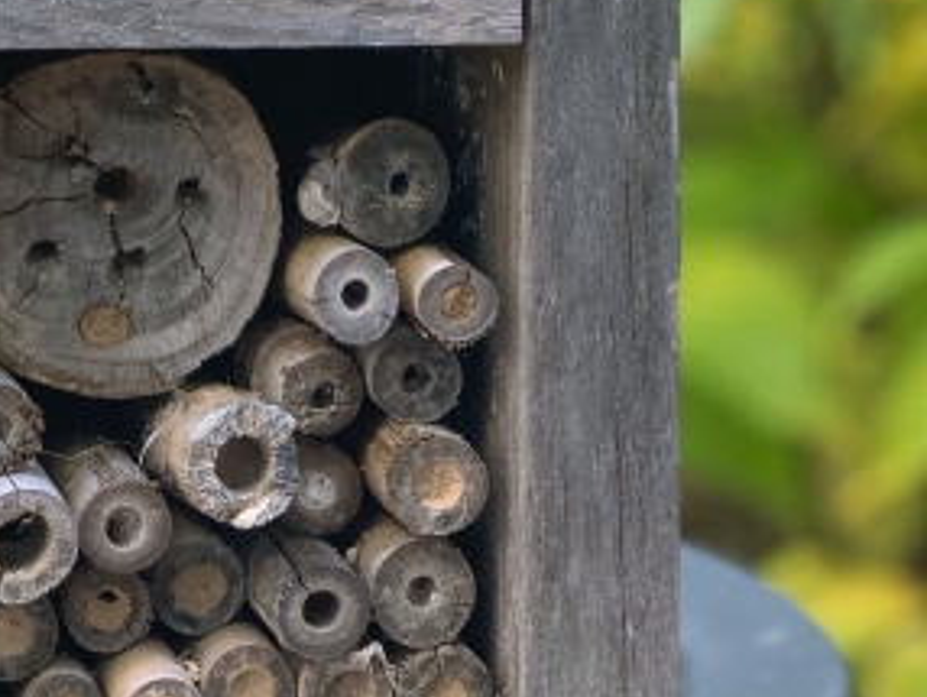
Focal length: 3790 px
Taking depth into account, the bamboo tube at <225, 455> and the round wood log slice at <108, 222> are 4 centimetres apart.
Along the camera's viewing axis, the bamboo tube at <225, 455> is 57 centimetres out.
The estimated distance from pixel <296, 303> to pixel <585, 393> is 5 centimetres.
